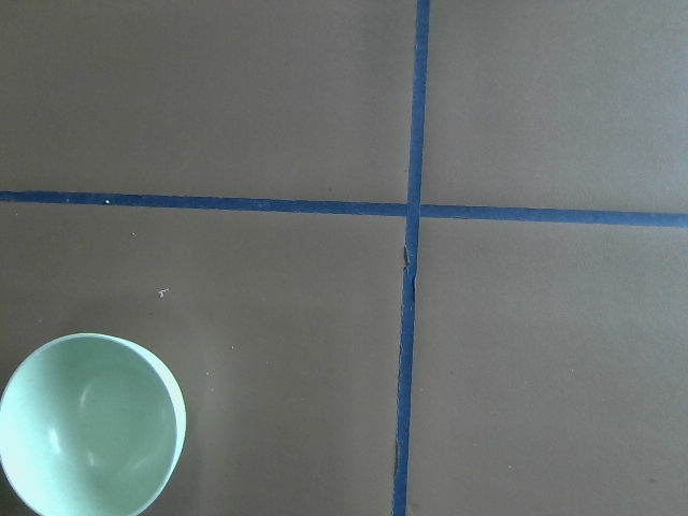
Prompt: Point to the green bowl. Don't guess: give null if it isn't shown.
Response: (91,424)

Prompt: In this image, is the spot at pixel (575,446) over 6 inches away from the camera? (Y/N)
Response: Y

